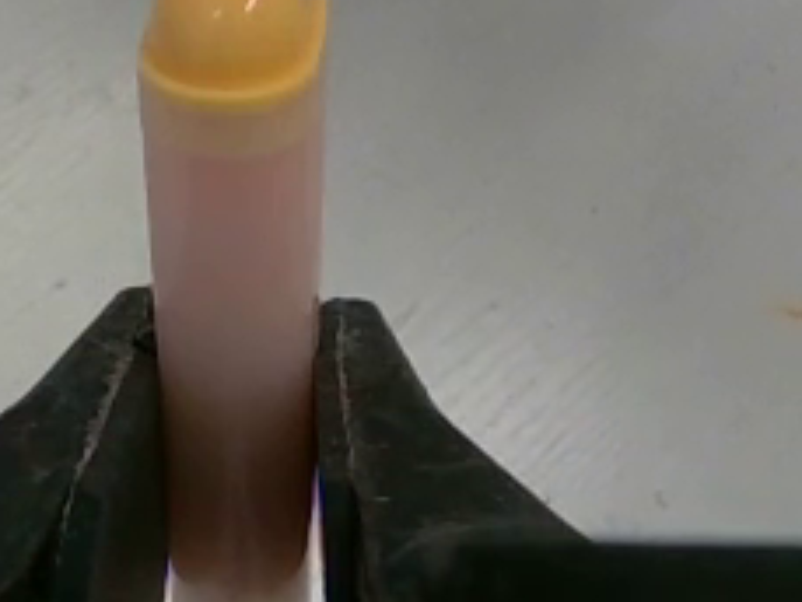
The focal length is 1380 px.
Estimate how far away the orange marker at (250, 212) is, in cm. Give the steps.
True span ≈ 1.4 cm
Opposite edges: (147, 209), (318, 214)
Span in the image = √((318 - 147)² + (214 - 209)²) = 171 px
Depth = focal length × true span / span in the image = 1380 × 1.4 / 171 = 11.3 cm
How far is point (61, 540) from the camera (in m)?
0.084
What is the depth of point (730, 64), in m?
0.369
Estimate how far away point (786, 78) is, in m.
0.373
